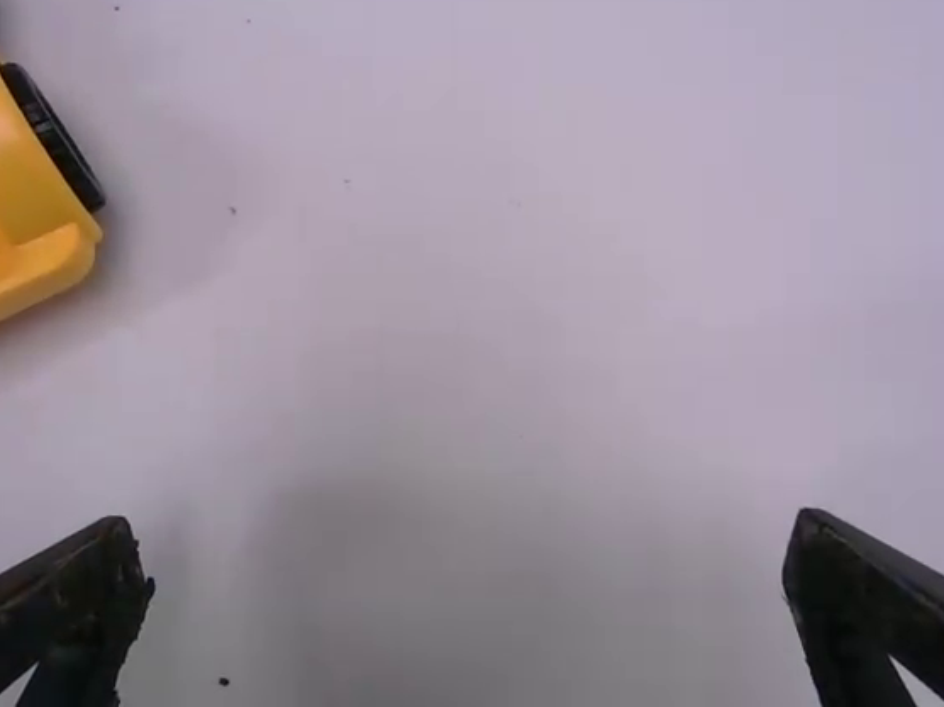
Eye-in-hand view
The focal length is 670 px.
Query: To head to the black wheel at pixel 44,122, should the paler yellow block at pixel 7,233 move down or up in the image?
Result: up
Query: Is the claw left of the black wheel? (yes/no)
Result: no
Query: Which lateral direction decreases the gripper's distance from the paler yellow block at pixel 7,233?
Result: left
